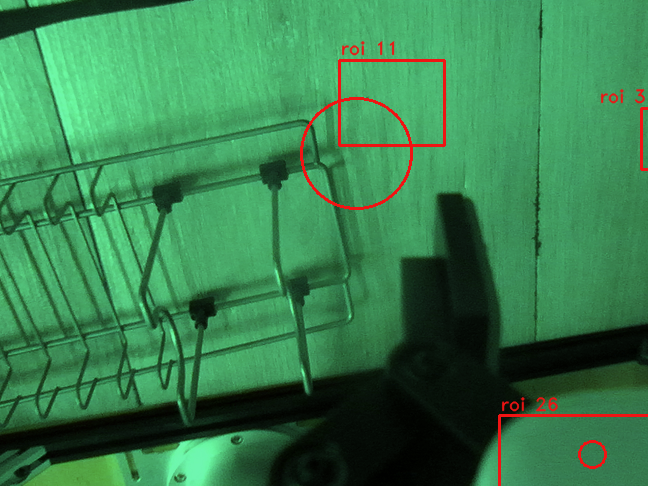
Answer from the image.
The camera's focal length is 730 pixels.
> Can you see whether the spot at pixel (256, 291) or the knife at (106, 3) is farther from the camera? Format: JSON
{"result": "spot at pixel (256, 291)"}
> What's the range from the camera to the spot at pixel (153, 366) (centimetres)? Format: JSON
{"result_cm": 55.2}
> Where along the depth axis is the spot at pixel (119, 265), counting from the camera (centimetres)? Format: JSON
{"result_cm": 51.2}
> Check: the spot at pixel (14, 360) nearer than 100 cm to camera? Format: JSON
{"result": true}
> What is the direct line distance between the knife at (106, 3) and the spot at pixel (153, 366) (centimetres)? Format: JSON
{"result_cm": 25.7}
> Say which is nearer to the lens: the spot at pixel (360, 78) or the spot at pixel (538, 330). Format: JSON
{"result": "spot at pixel (360, 78)"}
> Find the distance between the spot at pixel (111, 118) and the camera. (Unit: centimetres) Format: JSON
{"result_cm": 46.4}
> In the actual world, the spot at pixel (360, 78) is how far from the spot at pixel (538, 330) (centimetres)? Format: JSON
{"result_cm": 25.2}
